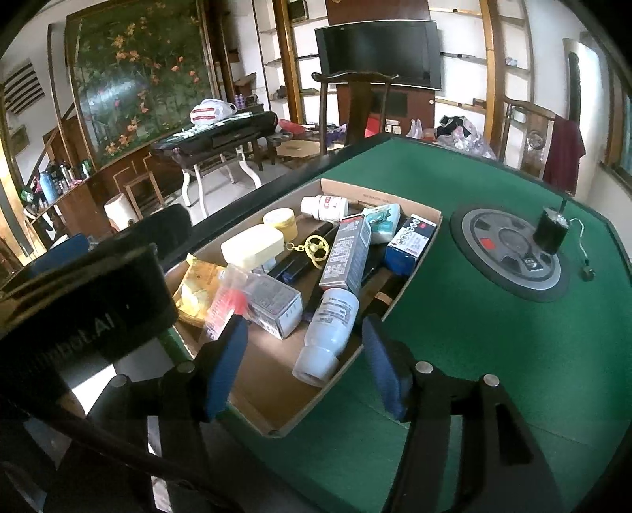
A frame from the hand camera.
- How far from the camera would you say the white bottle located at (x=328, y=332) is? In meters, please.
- Roughly 0.166 meters.
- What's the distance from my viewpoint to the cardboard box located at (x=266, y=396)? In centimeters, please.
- About 16.3 centimeters from the camera.
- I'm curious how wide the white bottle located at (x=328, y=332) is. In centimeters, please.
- I'd say 3.0 centimeters.
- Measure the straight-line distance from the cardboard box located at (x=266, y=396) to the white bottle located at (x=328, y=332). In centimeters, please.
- My estimate is 7.0 centimeters.
